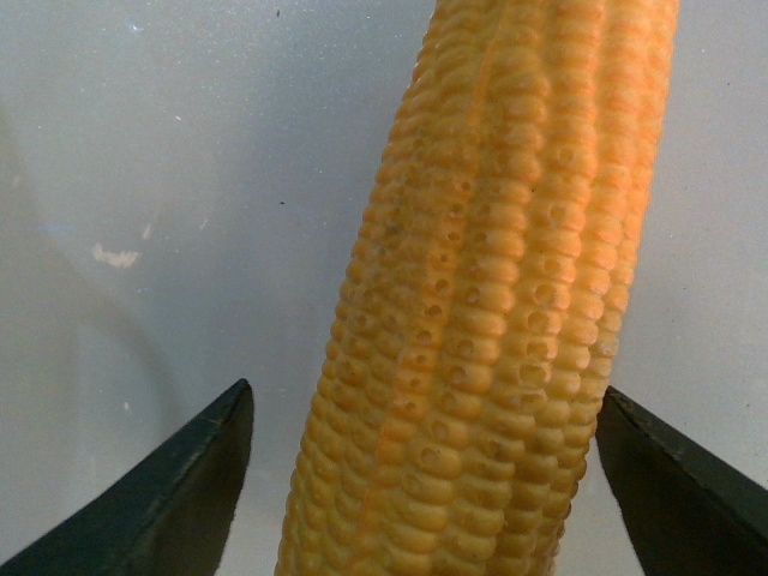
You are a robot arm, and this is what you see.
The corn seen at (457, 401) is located 0.03 m from the end effector's fingertips.
